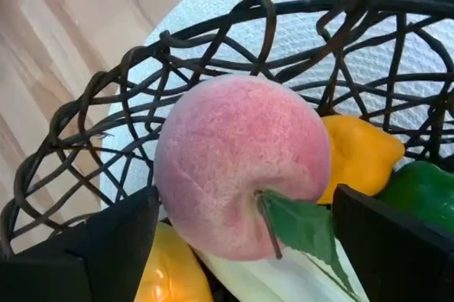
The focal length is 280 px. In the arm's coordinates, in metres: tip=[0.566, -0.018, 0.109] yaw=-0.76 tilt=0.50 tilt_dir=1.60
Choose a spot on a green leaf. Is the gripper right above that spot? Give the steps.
Green leaf: pixel (302, 227)
Spot straight below the gripper: (252, 202)
Offset right in the image ~ 0.019 m
Offset up in the image ~ -0.007 m
Image right, in the arm's axes = (cos(yaw), sin(yaw)) = (cos(-0.76), sin(-0.76)) = (0.725, -0.689)
Image up, in the arm's axes = (-sin(yaw), cos(yaw)) = (0.689, 0.725)
Move = offset right * image right + offset up * image up = 0.019 * (0.725, -0.689) + (-0.007) * (0.689, 0.725) = (0.009, -0.018) m
Target = tip + move = (0.566, -0.018) + (0.009, -0.018) = (0.575, -0.036) m
Distance to move = sqrt(0.009**2 + (-0.018)**2) = 0.02012 m
Lined up (within 0.02 m)? 0.02012 >= 0.02, so no
